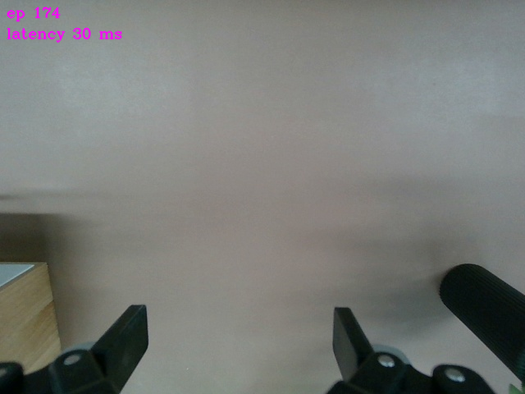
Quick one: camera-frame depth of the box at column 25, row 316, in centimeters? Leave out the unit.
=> 50.6
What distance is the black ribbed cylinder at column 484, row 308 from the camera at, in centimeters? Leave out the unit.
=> 46.6
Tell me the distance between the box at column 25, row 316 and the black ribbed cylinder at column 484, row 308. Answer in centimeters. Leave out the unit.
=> 71.1
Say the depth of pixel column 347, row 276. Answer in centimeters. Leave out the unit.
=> 56.4
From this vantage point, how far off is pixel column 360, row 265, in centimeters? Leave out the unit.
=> 55.9
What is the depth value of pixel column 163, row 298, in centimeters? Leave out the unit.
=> 57.2
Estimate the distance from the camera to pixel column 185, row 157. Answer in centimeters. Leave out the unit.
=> 51.1
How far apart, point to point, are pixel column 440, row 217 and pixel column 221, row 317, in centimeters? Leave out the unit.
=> 42.6
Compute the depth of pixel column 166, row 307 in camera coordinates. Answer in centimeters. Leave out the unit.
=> 57.6
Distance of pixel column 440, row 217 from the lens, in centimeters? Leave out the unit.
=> 53.8
